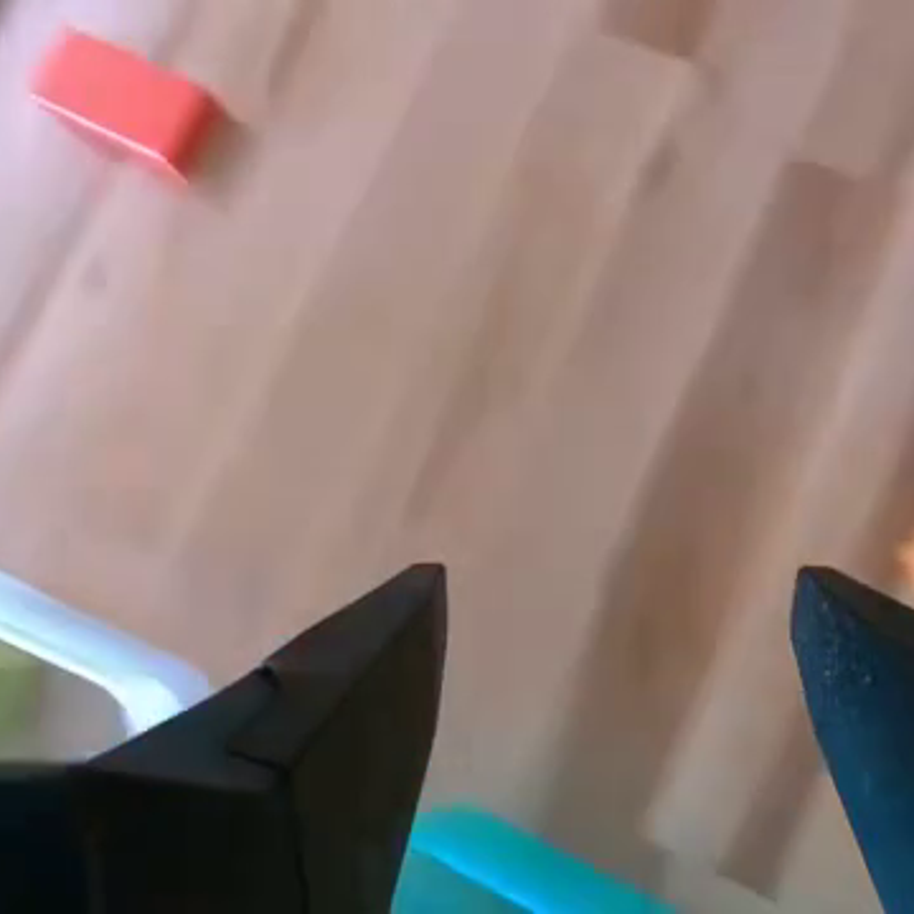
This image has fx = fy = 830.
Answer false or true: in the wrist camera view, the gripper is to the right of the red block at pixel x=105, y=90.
true
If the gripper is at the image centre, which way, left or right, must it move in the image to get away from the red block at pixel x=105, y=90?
right
